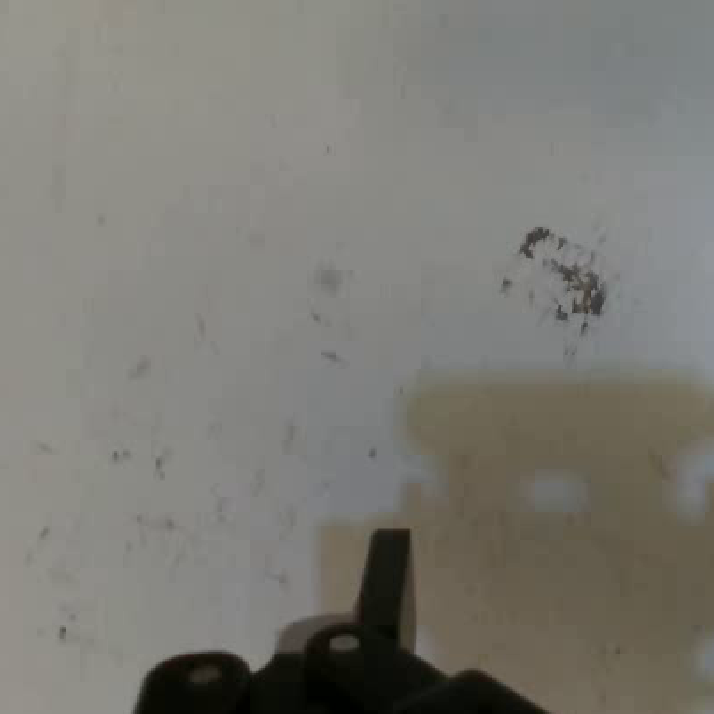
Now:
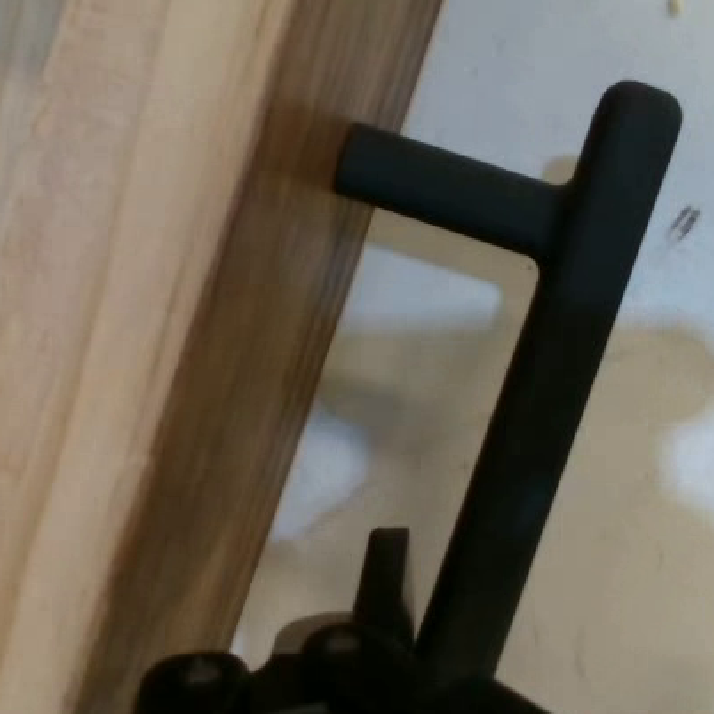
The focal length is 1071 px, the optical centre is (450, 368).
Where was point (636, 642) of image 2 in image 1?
out of view
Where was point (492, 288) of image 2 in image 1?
out of view
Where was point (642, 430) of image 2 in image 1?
out of view
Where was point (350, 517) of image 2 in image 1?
out of view
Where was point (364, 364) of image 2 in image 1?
out of view
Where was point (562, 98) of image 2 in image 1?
out of view
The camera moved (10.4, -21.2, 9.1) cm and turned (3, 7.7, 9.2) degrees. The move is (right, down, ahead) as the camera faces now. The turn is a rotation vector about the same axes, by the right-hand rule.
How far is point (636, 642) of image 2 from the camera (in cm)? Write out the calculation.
In image 1: out of view, so can't triangulate
Depth by eye ≈ 25.2 cm
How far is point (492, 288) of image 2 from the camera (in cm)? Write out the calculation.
In image 1: out of view, so can't triangulate
Depth by eye ≈ 25.5 cm
